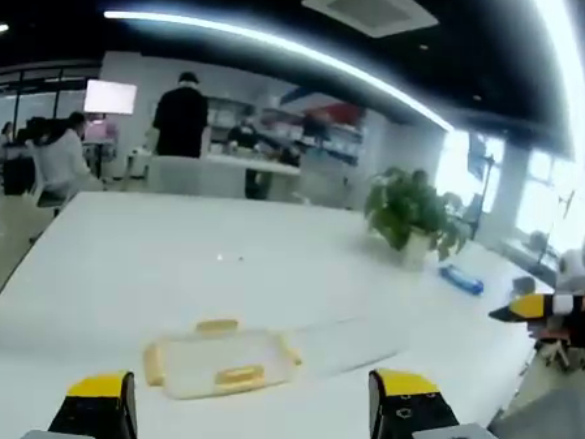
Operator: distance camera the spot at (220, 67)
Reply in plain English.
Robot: The spot at (220, 67) sits 4.51 m from the camera.
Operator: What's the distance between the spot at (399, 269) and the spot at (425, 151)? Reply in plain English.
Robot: The estimated distance from the spot at (425, 151) to the spot at (399, 269) is 5.54 m.
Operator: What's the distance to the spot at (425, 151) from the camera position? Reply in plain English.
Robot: The spot at (425, 151) appears at a camera distance of 5.43 m.
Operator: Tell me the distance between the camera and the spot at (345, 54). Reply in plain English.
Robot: The distance between the lens and the spot at (345, 54) is 3.73 m.
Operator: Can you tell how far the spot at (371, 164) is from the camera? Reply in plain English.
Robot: The estimated depth of the spot at (371, 164) from the camera is 6.15 m.
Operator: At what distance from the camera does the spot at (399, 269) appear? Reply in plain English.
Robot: The distance from the camera to the spot at (399, 269) is 0.82 m.
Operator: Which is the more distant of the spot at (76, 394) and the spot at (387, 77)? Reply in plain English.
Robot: Comparing the spot at (387, 77) and the spot at (76, 394), the more distant object is the spot at (387, 77).
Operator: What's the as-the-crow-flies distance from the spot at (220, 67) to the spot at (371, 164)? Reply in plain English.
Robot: The straight-line distance between the spot at (220, 67) and the spot at (371, 164) is 3.84 m.
